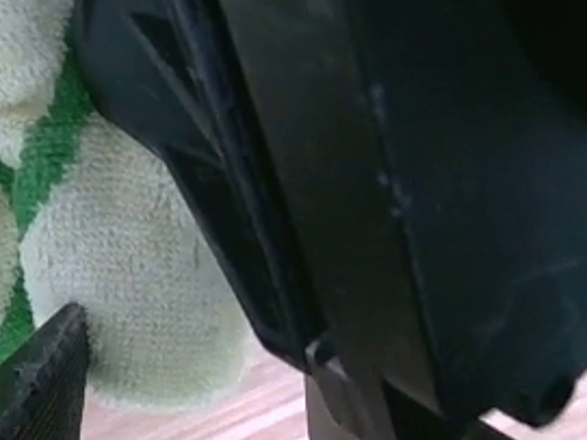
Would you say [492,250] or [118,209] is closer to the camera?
[492,250]

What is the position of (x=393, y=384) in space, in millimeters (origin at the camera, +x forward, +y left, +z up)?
(65, -7, -13)

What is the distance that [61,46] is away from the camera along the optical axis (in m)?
0.13

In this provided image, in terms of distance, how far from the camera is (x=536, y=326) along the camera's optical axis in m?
0.06

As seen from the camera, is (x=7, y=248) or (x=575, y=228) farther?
(x=7, y=248)

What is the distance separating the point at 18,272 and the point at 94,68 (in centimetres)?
4.8

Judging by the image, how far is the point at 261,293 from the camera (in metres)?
0.09

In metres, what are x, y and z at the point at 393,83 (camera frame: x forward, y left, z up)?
(0.045, -0.005, 0.007)

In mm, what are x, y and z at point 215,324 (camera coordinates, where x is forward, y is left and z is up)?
(148, 14, -18)

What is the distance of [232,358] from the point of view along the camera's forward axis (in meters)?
0.15

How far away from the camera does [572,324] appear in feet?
0.21

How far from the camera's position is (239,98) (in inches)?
2.54

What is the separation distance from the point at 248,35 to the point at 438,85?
12 millimetres

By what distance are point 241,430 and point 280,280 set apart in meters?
0.13

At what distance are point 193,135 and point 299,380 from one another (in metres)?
0.09

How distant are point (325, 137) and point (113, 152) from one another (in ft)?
0.31

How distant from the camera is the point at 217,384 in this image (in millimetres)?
155

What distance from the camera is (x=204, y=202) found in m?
0.11

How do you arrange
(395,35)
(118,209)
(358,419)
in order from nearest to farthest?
(395,35) < (358,419) < (118,209)

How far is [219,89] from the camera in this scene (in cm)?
6.4

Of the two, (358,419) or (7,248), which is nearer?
(358,419)

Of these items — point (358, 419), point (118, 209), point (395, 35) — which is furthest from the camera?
point (118, 209)
